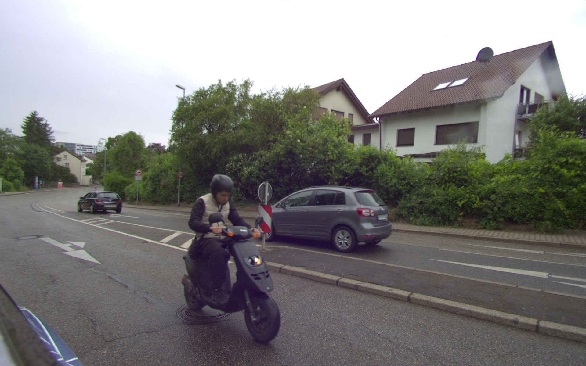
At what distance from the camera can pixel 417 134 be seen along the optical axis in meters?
23.3

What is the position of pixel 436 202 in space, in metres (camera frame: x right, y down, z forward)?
(6.16, 0.85, 12.70)

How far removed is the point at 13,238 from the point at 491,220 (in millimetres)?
16453

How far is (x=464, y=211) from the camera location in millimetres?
12258

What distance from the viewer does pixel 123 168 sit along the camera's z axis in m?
47.0

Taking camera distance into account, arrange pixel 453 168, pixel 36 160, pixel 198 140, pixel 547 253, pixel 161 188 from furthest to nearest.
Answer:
pixel 36 160
pixel 161 188
pixel 198 140
pixel 453 168
pixel 547 253

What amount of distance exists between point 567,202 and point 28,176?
10364cm

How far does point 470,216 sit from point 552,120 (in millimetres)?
5793

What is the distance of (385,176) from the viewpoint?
1464 centimetres

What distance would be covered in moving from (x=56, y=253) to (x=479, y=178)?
1449 cm

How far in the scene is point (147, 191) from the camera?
1236 inches

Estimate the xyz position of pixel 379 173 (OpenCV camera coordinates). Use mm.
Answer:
(4357, -401, 14635)

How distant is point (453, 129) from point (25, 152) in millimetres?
97116

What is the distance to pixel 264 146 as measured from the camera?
20894 millimetres

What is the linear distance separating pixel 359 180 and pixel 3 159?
92.2 m

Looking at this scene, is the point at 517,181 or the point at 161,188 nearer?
the point at 517,181

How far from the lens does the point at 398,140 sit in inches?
984

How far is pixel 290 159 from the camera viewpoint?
1782 centimetres

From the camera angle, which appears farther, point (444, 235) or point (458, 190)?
point (458, 190)

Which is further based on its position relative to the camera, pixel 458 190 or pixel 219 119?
pixel 219 119

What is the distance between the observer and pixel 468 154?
12.7 m

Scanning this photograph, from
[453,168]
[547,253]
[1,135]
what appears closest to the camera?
[547,253]

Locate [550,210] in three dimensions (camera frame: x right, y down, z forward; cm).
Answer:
(896, 95, 1043)
